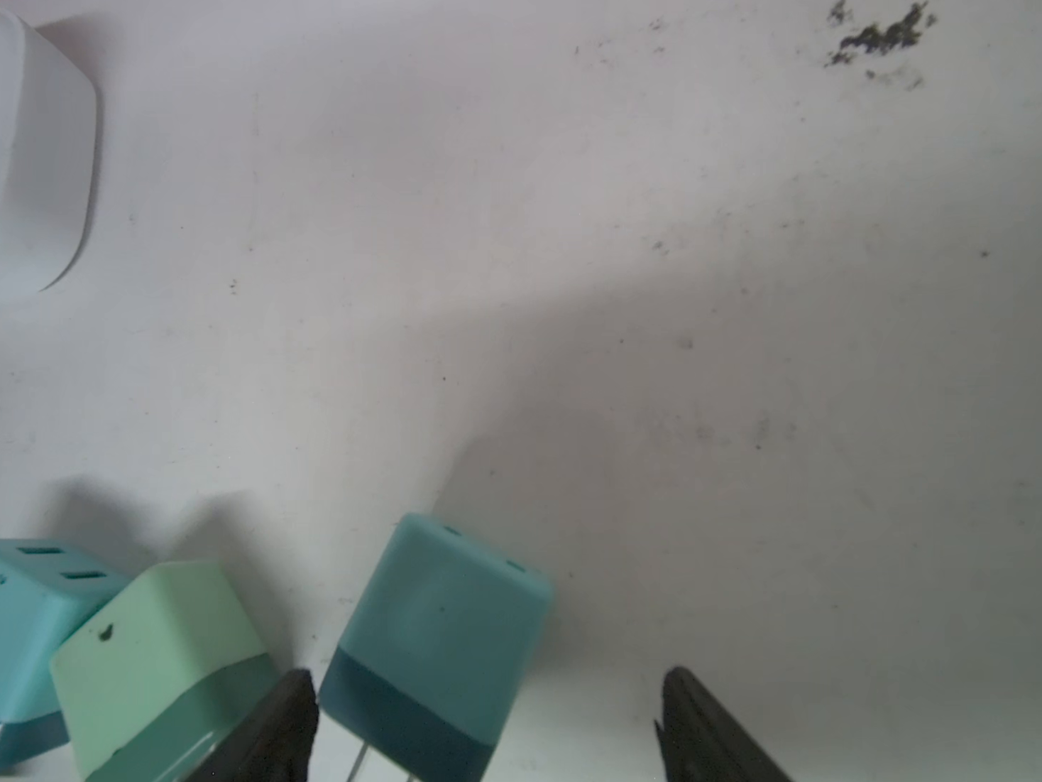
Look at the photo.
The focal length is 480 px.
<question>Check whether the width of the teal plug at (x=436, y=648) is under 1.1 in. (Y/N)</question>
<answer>N.</answer>
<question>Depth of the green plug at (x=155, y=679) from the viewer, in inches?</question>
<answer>4.5 in.</answer>
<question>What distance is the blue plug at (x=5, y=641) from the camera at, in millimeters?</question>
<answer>128 mm.</answer>
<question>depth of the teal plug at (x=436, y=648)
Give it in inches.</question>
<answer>4.1 in.</answer>
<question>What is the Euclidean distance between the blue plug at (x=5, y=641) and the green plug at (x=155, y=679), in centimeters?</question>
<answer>5.1 cm.</answer>
